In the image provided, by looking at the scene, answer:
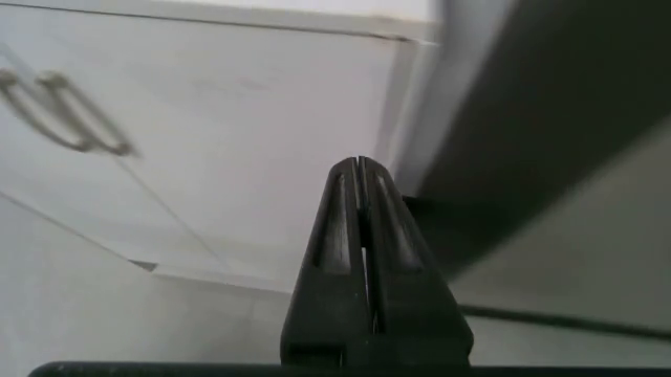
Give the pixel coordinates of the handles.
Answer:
[72,115]

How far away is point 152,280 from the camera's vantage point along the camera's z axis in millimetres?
889
